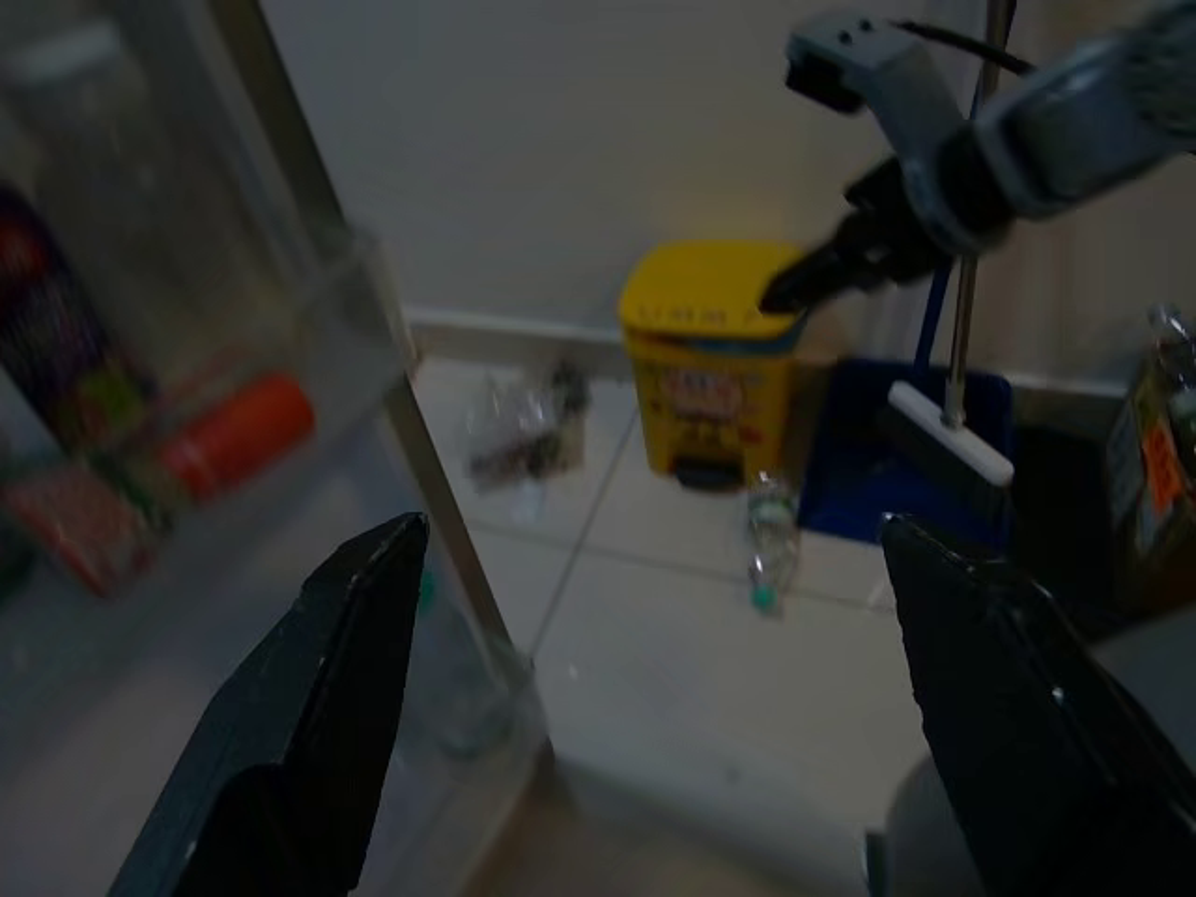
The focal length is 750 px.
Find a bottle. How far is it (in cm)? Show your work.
Position in the image: (139, 200)
Edges: (58, 237), (210, 149)
Apparent size = sqrt((210 - 58)^2 + (237 - 149)^2) = 176 px
True size ≈ 5.7 cm
Distance = focal length * true size / apparent size = 750 * 5.7 / 176 = 24.3 cm
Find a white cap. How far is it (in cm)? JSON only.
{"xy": [88, 45], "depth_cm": 21.3}
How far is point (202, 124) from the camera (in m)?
0.255
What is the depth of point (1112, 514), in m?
0.968
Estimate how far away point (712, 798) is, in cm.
81.9
